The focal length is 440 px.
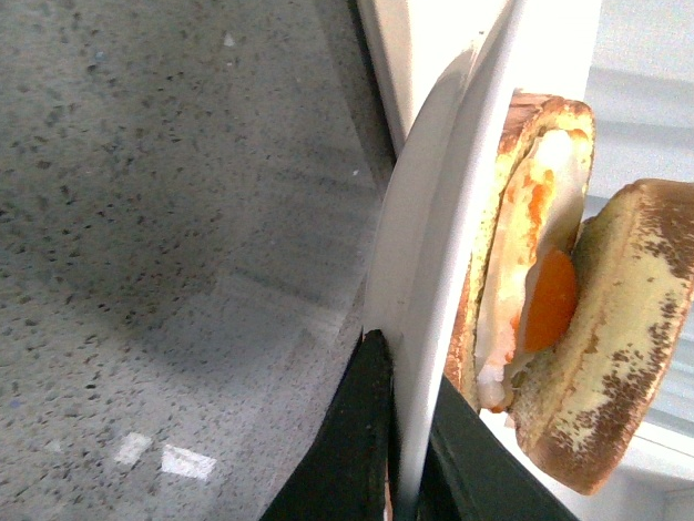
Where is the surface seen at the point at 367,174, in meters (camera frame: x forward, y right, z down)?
(0.258, 0.012, -0.050)

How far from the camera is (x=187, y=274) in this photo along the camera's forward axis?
145 millimetres

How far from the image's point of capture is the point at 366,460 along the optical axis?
63 mm

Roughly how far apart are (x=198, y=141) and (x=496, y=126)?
10.1cm

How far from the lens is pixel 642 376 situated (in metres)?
0.107

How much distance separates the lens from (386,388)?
79 mm

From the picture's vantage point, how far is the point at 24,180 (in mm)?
94

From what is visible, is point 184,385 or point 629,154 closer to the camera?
point 184,385

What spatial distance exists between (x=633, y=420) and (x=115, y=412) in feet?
0.469

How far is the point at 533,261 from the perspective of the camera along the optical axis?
0.126m

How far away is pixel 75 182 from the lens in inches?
4.11

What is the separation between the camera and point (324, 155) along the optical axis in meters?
0.210

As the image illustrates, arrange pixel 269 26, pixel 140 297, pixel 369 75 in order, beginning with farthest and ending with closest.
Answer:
pixel 369 75
pixel 269 26
pixel 140 297

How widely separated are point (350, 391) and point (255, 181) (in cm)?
10.9

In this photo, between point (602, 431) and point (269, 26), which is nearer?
point (602, 431)

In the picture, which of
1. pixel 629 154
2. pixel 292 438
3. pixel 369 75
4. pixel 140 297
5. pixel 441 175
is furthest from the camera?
pixel 629 154

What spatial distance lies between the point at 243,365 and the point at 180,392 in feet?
0.122

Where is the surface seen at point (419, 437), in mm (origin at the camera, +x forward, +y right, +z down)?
(68, 11, 27)

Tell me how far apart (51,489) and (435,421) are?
0.111m

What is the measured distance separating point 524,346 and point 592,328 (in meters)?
0.021

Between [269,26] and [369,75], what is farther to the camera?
[369,75]

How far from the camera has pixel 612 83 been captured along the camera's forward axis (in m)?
0.456

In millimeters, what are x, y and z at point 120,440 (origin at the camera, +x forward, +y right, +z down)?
(136, -71, 56)
